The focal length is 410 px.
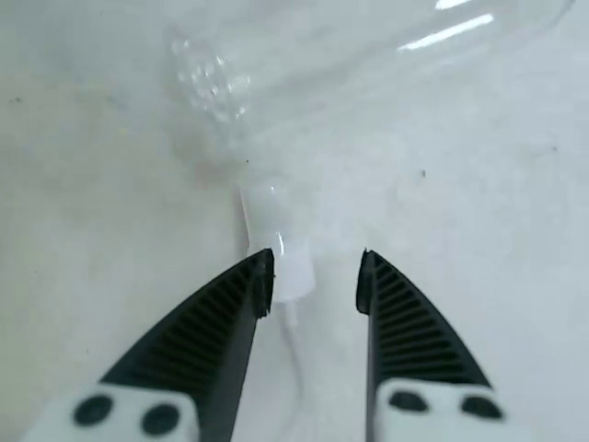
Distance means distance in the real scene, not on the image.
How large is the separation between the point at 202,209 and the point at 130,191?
0.026 metres

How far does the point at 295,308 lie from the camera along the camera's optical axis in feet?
0.559

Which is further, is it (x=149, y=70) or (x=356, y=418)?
(x=356, y=418)

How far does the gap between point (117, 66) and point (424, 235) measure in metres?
0.122

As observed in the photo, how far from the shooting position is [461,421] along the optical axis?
0.071 m

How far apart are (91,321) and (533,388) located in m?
0.193

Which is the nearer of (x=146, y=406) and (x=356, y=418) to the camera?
(x=146, y=406)

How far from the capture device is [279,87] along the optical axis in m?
0.137

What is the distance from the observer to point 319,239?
0.158 meters

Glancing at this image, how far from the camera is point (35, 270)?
0.166m

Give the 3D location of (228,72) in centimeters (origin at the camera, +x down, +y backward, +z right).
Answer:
(-4.9, -13.6, -2.4)

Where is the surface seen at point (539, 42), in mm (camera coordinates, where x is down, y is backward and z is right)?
(-56, -131, 75)

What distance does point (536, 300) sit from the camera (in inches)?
6.54

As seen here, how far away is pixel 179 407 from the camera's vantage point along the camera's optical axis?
0.074 metres

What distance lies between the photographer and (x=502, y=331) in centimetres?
17.2

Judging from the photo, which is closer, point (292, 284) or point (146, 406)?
point (146, 406)

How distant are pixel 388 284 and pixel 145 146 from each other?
0.095 meters
